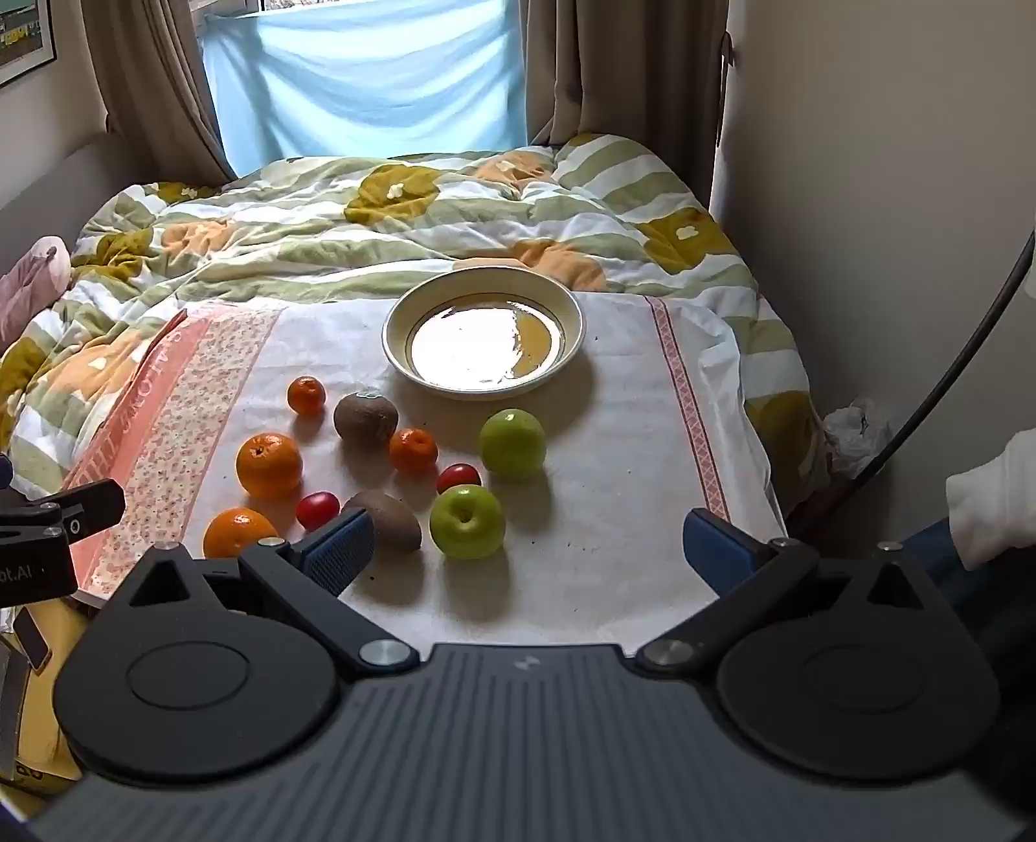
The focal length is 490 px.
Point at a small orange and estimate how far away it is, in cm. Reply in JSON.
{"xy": [267, 460], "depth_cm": 35.1}
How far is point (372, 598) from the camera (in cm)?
31.8
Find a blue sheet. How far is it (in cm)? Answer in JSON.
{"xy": [350, 77], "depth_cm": 132.9}
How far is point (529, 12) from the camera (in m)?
1.043
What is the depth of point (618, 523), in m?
0.360
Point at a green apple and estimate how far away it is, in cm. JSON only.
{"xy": [465, 521], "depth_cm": 32.2}
